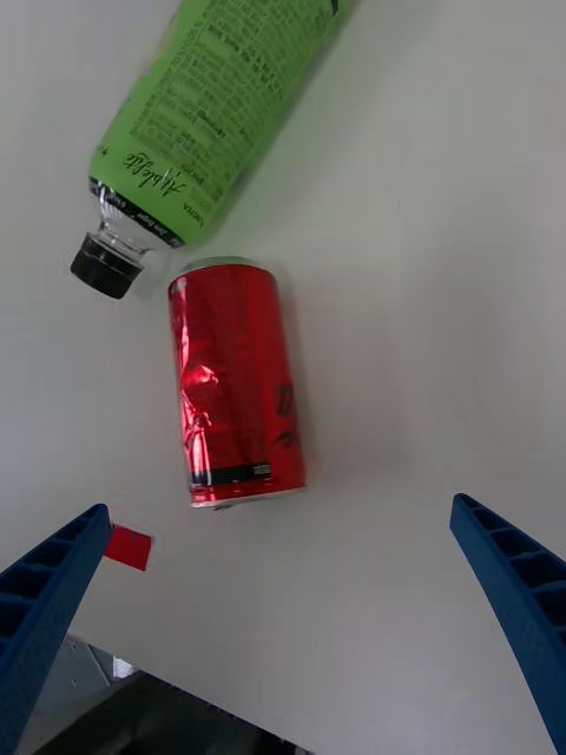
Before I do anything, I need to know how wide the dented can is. 4.9 centimetres
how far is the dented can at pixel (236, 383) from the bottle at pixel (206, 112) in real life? 12.5 centimetres
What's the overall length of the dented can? 9.8 centimetres
